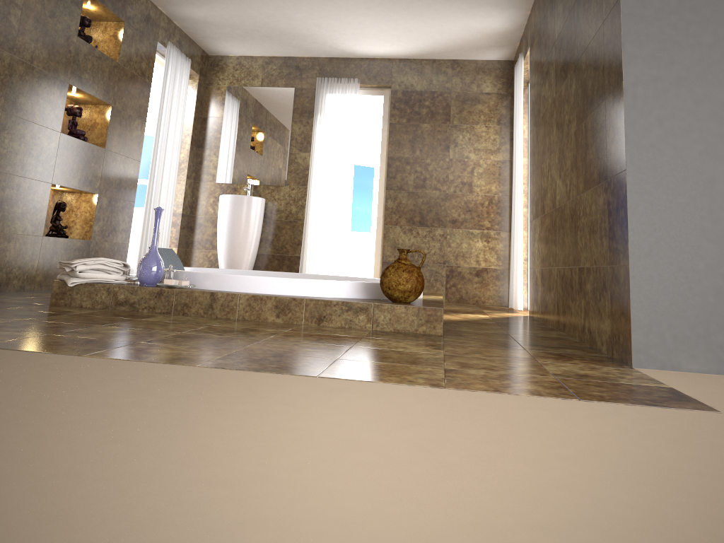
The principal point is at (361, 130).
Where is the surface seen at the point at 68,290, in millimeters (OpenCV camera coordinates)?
(-1505, 818, 3139)

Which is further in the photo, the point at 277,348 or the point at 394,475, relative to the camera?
the point at 277,348

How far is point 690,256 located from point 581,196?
2.77 feet

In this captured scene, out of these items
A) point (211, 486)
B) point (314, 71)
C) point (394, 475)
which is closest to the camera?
point (211, 486)

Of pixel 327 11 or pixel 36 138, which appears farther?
pixel 327 11

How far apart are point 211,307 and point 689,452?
2.36 metres

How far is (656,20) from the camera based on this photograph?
8.02 ft

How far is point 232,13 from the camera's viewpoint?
5661 millimetres

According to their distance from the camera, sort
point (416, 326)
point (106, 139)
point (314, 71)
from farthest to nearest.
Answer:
1. point (314, 71)
2. point (106, 139)
3. point (416, 326)

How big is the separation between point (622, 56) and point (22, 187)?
11.7 ft

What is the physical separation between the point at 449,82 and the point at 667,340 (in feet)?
14.6

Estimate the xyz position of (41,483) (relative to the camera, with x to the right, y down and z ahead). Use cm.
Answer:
(-41, 45, 77)

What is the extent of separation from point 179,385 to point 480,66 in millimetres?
5456

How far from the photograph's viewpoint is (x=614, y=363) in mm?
2244

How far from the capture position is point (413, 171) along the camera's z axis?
247 inches

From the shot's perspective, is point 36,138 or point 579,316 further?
point 36,138

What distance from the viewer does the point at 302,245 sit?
6.21 m

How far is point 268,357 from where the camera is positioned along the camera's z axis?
74.1 inches

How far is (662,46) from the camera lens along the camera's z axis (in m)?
2.42

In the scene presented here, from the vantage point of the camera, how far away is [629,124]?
2369mm

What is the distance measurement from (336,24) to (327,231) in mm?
2084

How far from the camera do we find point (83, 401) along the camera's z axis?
120 cm

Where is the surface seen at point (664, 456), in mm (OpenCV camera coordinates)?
(533, 572, 1075)
